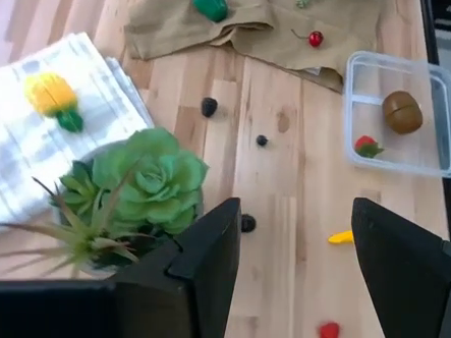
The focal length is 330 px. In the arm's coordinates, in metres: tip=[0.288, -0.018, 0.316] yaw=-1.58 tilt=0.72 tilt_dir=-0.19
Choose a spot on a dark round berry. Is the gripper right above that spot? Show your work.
Dark round berry: at (248, 224)
Where the gripper would land: (241, 262)
Gap right in the image: about 0.007 m
Gap up in the image: about 0.047 m
Image right, in the arm's axes = (cos(yaw), sin(yaw)) = (cos(-1.58), sin(-1.58)) = (-0.009, -1.000)
Image up, in the arm's axes = (-sin(yaw), cos(yaw)) = (1.000, -0.009)
Move = gap right * image right + gap up * image up = 0.007 * (-0.009, -1.000) + 0.047 * (1.000, -0.009) = (0.047, -0.007) m
New position = tip + move = (0.288, -0.018) + (0.047, -0.007) = (0.335, -0.025) m
Length of the move = sqrt(0.047^2 + (-0.007)^2) = 0.048 m
Lined up (within 0.02 m)? 0.048 >= 0.02, so no
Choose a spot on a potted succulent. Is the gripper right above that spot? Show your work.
Potted succulent: at (126, 202)
Where the gripper would land: (241, 262)
Gap right in the image: about -0.105 m
Gap up in the image: about 0.039 m
Image right, in the arm's axes = (cos(yaw), sin(yaw)) = (cos(-1.58), sin(-1.58)) = (-0.009, -1.000)
Image up, in the arm's axes = (-sin(yaw), cos(yaw)) = (1.000, -0.009)
Move = gap right * image right + gap up * image up = -0.105 * (-0.009, -1.000) + 0.039 * (1.000, -0.009) = (0.040, 0.105) m
New position = tip + move = (0.288, -0.018) + (0.040, 0.105) = (0.328, 0.087) m
Length of the move = sqrt(0.040^2 + 0.105^2) = 0.112 m
Lined up (within 0.02 m)? 0.112 >= 0.02, so no
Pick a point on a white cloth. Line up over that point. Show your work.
White cloth: at (9, 145)
Where the gripper would land: (241, 262)
Gap right in the image: about -0.287 m
Gap up in the image: about 0.130 m
Image right, in the arm's axes = (cos(yaw), sin(yaw)) = (cos(-1.58), sin(-1.58)) = (-0.009, -1.000)
Image up, in the arm's axes = (-sin(yaw), cos(yaw)) = (1.000, -0.009)
Move = gap right * image right + gap up * image up = -0.287 * (-0.009, -1.000) + 0.130 * (1.000, -0.009) = (0.133, 0.286) m
New position = tip + move = (0.288, -0.018) + (0.133, 0.286) = (0.421, 0.268) m
Length of the move = sqrt(0.133^2 + 0.286^2) = 0.315 m
Lined up before the move (within 0.02 m)? 0.315 >= 0.02, so no
